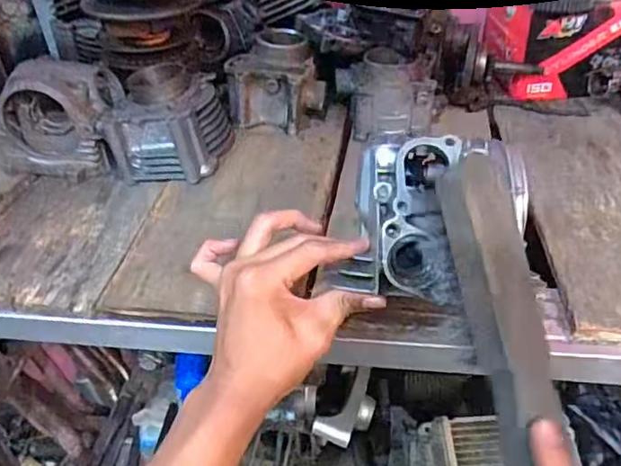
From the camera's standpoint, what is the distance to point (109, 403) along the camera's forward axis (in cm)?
108.5

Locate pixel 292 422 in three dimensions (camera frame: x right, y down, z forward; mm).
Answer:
(-27, 278, 847)

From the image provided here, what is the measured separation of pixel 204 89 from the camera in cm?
61.5

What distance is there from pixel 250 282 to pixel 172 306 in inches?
5.19

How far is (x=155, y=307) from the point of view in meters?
0.466

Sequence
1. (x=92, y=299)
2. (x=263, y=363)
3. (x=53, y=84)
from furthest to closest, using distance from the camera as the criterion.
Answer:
(x=53, y=84), (x=92, y=299), (x=263, y=363)

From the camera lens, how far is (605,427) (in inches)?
34.55

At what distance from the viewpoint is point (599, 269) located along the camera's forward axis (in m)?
0.492

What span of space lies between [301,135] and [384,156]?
1.036 ft

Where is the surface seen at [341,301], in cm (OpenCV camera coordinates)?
(2.1, 4.6, 38.8)

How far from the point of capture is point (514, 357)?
0.965 feet

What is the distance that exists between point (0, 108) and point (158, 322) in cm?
30.4

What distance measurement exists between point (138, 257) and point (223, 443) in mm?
223

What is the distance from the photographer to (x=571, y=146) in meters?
0.659

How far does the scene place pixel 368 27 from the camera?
0.673 metres

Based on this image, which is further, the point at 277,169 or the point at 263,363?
the point at 277,169

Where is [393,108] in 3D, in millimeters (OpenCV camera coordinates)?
(94, -141, 655)

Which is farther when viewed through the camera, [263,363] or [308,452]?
[308,452]

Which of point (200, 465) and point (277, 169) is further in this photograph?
point (277, 169)

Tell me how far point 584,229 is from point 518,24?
1.086 feet

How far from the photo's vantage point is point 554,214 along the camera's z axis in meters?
0.551

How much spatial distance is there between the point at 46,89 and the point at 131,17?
0.144 meters

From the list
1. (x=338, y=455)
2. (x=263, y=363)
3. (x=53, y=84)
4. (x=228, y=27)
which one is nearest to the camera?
(x=263, y=363)
